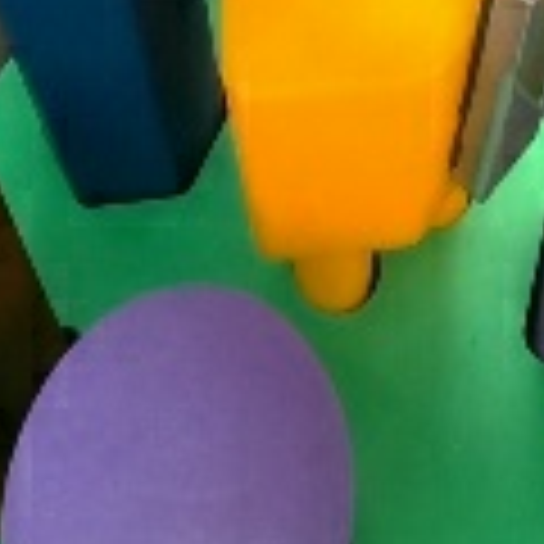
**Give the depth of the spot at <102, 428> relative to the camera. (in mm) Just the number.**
106

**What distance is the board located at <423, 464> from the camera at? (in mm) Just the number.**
154

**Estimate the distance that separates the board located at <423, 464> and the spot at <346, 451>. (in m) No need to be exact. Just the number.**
0.06

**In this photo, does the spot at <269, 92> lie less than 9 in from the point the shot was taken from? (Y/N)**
Y.

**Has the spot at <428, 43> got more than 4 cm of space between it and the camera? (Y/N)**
Y.

